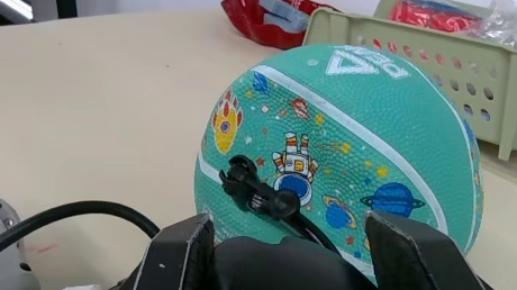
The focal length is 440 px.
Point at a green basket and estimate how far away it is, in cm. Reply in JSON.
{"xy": [514, 96], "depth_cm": 43.5}
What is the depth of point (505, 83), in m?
0.440
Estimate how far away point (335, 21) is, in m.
0.514
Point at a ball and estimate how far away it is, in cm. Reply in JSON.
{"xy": [342, 125], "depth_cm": 20.3}
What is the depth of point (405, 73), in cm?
22.2
